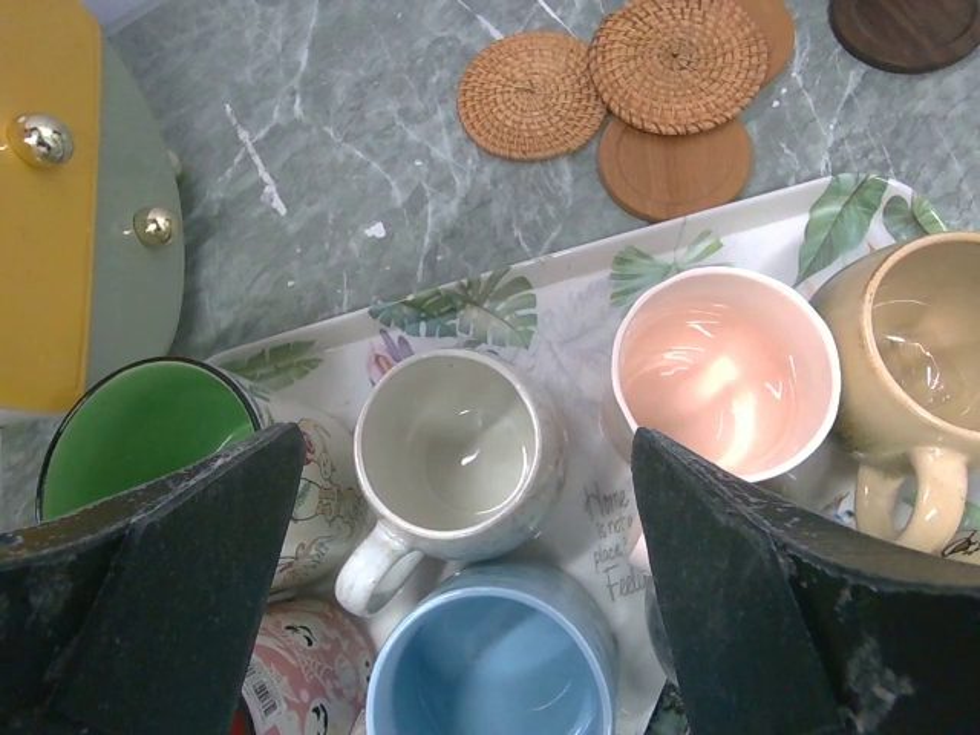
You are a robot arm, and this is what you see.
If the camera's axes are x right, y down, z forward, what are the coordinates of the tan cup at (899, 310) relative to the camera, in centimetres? (19.9, -3.0, 28.7)
